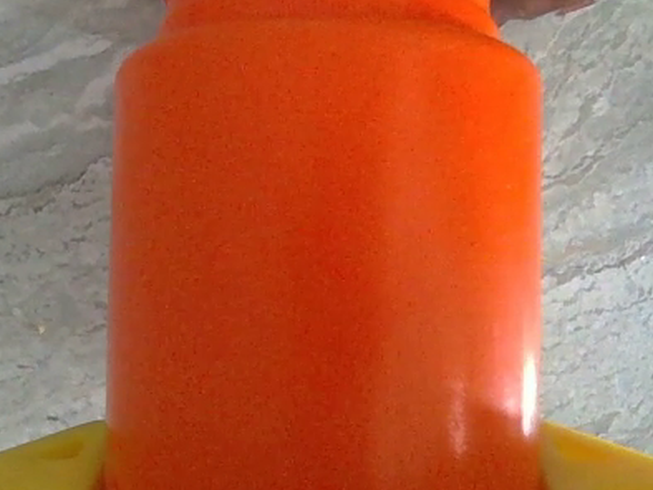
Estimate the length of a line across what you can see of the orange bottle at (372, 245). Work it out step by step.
True size ≈ 4.6 cm
Edge pixels: (113, 245), (537, 245)
Apparent size = 537 - 113 = 424 px
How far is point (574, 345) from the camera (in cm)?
17.6
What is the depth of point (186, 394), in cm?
6.2
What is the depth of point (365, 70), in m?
0.06
